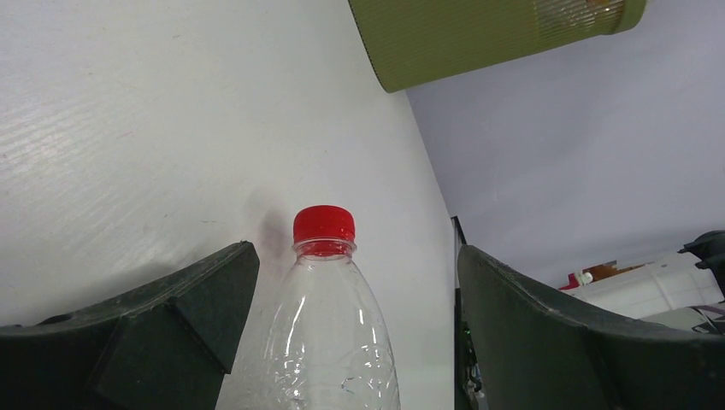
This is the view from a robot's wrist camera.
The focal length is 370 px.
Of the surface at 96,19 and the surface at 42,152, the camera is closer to the surface at 42,152.
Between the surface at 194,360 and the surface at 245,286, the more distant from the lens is the surface at 245,286.
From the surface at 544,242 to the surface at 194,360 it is 906 mm.
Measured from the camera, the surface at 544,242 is 874 mm away.
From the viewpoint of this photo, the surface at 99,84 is 133 mm away.
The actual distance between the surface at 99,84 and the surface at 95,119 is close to 14 mm.
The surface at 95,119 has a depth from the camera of 129 mm.
